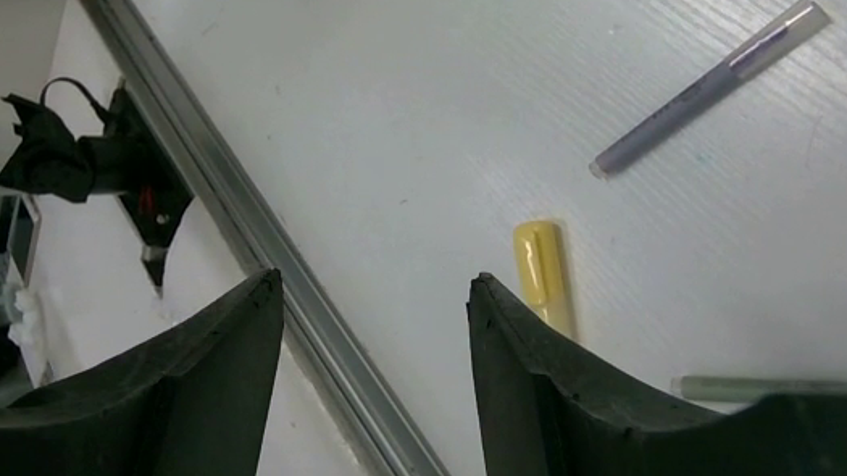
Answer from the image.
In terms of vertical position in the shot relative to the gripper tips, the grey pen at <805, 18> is further up.
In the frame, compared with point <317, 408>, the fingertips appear higher.
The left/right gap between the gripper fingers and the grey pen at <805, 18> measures 17.5 cm right.
